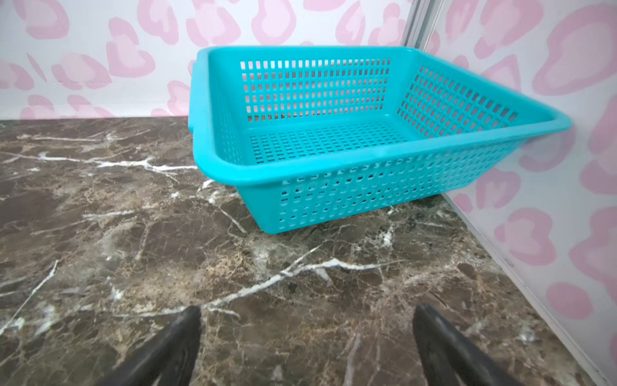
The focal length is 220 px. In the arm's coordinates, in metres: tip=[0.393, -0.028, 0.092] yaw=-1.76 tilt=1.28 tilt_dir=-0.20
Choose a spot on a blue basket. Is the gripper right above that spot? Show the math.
Blue basket: pixel (333, 200)
Where the gripper would land: (298, 363)
Offset right in the image: about 0.028 m
Offset up in the image: about 0.104 m
Image right, in the arm's axes = (cos(yaw), sin(yaw)) = (cos(-1.76), sin(-1.76)) = (-0.188, -0.982)
Image up, in the arm's axes = (-sin(yaw), cos(yaw)) = (0.982, -0.188)
Move = offset right * image right + offset up * image up = 0.028 * (-0.188, -0.982) + 0.104 * (0.982, -0.188) = (0.097, -0.047) m
Target = tip + move = (0.393, -0.028) + (0.097, -0.047) = (0.490, -0.075) m
Distance to move = sqrt(0.097^2 + (-0.047)^2) = 0.108 m
Lined up (within 0.02 m)? 0.108 >= 0.02, so no
